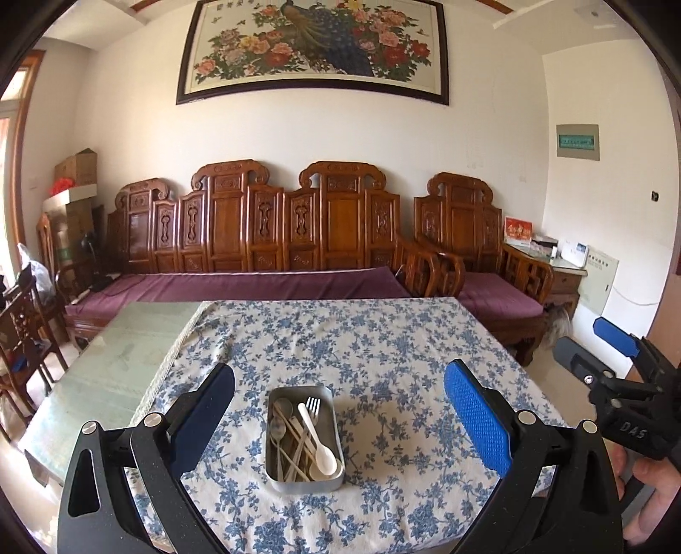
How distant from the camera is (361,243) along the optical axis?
1.558m

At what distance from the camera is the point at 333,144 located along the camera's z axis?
1.423 metres

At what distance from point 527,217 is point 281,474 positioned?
2.263 m

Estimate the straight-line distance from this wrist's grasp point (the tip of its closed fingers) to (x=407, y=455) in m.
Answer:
0.397

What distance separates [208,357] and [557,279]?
1882 mm

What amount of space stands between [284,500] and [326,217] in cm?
142.7

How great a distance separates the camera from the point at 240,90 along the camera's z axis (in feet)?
3.929

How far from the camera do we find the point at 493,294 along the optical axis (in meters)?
1.256

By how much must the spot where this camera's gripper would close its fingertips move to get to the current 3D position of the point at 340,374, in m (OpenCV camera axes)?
(0.000, 0.166, 0.473)

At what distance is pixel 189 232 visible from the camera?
144.6 cm

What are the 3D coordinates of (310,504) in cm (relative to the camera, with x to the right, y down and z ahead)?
(-4.7, 33.5, 30.7)

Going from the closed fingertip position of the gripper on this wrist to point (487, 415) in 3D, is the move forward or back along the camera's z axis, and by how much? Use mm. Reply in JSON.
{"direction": "back", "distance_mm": 57}

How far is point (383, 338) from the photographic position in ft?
2.445

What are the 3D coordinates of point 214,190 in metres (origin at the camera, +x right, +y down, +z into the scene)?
(-0.782, -0.619, 1.409)

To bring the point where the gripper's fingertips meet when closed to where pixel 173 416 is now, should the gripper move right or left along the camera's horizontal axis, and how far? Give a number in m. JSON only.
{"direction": "left", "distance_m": 0.057}

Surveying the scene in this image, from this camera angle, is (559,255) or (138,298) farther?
(559,255)

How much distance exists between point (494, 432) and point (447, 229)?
1707 millimetres

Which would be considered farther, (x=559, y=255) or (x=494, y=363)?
(x=559, y=255)

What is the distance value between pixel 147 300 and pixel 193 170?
87.9cm

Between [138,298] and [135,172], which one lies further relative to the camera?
[135,172]

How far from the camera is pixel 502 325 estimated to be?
44.18 inches

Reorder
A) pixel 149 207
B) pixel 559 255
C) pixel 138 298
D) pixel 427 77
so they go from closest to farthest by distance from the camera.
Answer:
pixel 138 298 < pixel 427 77 < pixel 149 207 < pixel 559 255

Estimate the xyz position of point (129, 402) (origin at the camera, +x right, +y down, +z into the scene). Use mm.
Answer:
(-499, 265, 425)

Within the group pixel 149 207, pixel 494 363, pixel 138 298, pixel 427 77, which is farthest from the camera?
pixel 149 207

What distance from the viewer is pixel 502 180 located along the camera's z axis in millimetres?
1551

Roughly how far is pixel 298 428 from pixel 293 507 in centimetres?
15.5

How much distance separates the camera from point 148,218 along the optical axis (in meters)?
1.391
